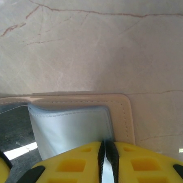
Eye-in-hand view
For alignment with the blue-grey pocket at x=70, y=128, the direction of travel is left.
